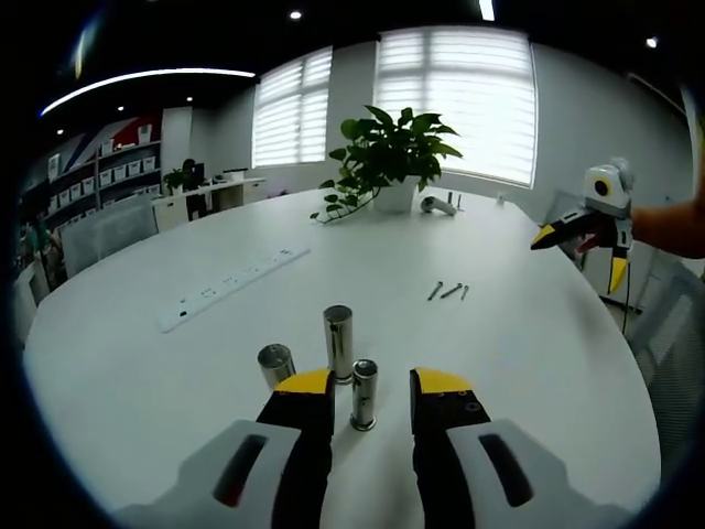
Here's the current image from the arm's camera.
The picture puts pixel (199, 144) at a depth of 3.45 metres.
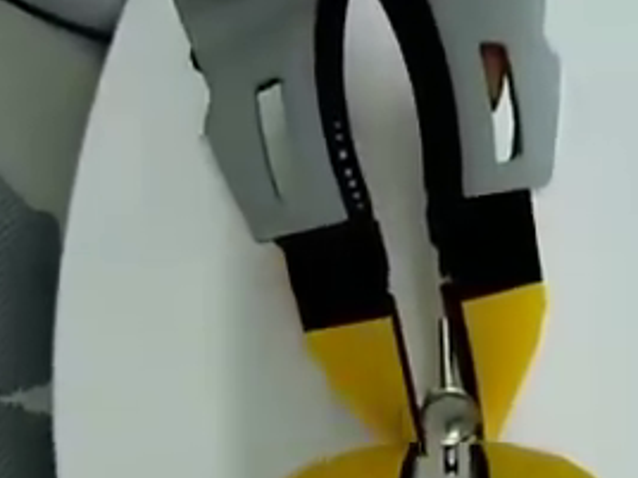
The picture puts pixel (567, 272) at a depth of 0.17 metres.
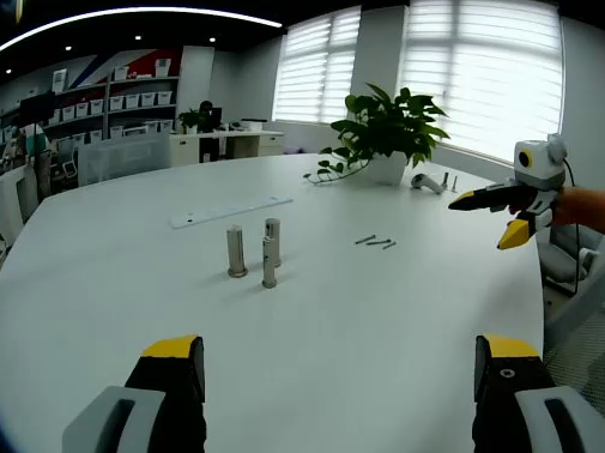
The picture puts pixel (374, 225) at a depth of 0.50 metres.
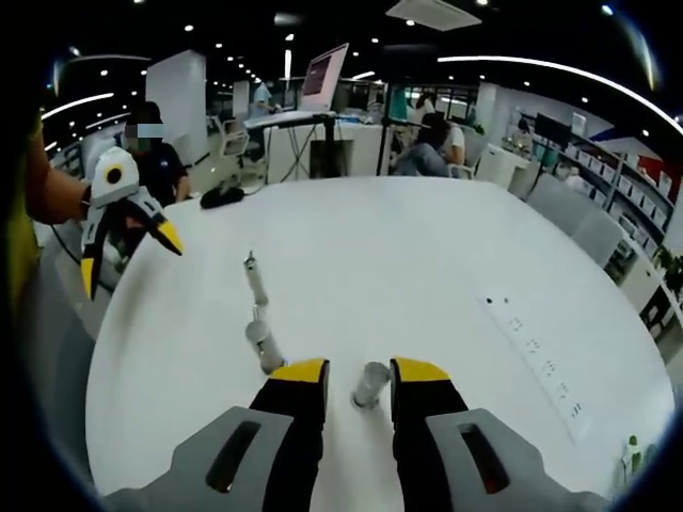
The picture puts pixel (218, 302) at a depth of 0.24 metres.
